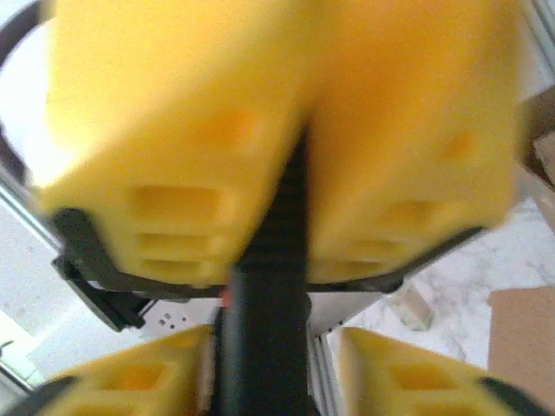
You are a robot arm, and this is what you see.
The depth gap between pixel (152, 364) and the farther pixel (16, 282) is 63.4 inches.
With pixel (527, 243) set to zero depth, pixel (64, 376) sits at -19.8 inches.
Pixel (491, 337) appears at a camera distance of 11.5 inches.
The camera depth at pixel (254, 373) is 2.4 inches.
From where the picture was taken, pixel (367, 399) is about 2.7 inches away.
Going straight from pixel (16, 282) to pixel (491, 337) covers 80.5 inches.
